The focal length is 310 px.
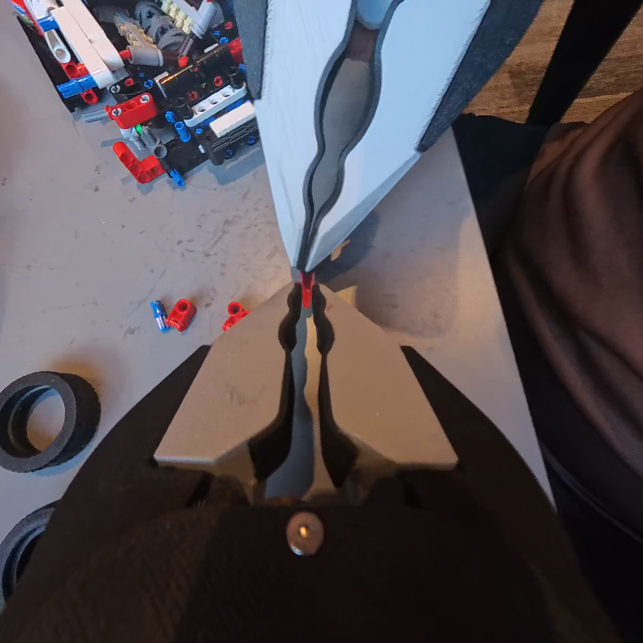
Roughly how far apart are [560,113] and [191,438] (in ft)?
1.64

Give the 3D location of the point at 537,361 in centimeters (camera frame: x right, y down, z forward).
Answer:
(14.3, 2.7, 21.3)

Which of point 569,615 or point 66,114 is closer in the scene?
point 569,615

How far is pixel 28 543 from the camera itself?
116mm

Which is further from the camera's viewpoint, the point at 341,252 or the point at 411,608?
the point at 341,252

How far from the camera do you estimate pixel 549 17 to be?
43.50 inches

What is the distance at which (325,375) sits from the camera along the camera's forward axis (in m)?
0.09

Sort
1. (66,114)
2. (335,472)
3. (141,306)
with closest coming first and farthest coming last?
(335,472), (141,306), (66,114)

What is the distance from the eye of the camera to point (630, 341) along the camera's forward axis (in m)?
0.15

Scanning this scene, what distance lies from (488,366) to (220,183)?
17.2 cm

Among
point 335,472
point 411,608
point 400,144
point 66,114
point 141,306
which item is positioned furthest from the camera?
point 66,114

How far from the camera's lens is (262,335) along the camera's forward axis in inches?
3.88

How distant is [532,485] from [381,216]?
0.14 m

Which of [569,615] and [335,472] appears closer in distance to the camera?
[569,615]

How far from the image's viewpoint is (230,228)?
0.556 feet

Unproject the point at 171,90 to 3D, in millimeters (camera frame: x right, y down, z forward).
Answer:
(-77, -118, 154)

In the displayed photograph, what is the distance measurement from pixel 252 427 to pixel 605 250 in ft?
0.67

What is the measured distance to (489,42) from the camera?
0.300 feet

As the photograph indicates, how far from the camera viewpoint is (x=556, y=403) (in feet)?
0.68

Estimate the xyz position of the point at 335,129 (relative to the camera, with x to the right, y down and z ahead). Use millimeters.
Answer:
(8, -115, 185)

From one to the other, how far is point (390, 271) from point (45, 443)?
0.19 m

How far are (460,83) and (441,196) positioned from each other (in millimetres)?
78

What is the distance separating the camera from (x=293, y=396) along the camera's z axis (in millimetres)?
144
